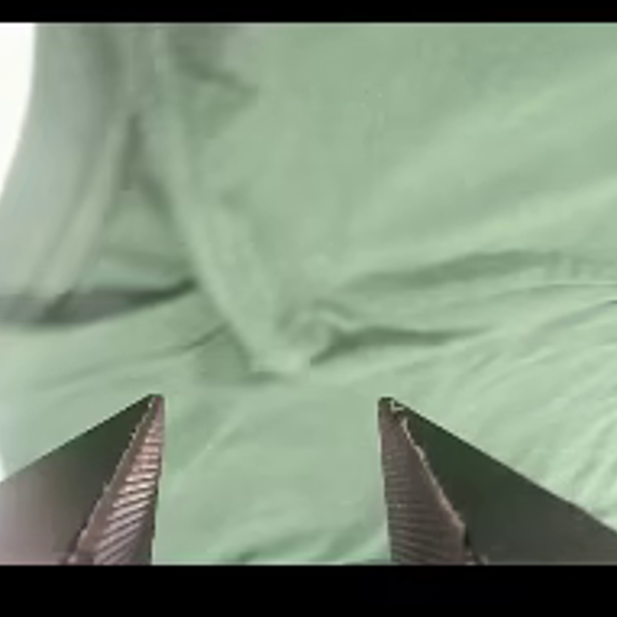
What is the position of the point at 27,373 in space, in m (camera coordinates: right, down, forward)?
(-0.085, 0.020, 0.234)

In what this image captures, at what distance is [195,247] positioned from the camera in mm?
231

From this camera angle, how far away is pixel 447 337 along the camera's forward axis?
0.305 meters

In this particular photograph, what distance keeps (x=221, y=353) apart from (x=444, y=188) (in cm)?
9.2

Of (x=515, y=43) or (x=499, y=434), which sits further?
(x=499, y=434)

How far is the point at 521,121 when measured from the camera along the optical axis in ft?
0.826

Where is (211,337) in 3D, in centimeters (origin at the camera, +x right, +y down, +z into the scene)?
(-3.2, 1.0, 25.5)

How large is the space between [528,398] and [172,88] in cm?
22.7

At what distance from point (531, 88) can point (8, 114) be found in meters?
0.156

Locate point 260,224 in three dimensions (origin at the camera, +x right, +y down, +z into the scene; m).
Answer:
(-0.015, -0.025, 0.235)

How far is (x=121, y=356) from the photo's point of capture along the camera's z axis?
0.244m

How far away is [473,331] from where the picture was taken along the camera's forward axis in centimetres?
30.9

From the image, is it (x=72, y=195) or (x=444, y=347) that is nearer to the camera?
(x=72, y=195)

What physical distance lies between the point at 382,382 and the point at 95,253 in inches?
5.21

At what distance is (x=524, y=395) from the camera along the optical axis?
1.152 ft

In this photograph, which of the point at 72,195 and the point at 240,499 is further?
the point at 240,499

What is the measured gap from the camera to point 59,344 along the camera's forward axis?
0.232 meters

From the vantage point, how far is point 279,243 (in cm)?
24.2

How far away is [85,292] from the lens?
22.5 cm

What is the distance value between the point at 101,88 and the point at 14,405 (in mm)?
105

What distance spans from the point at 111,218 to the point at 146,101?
35 millimetres
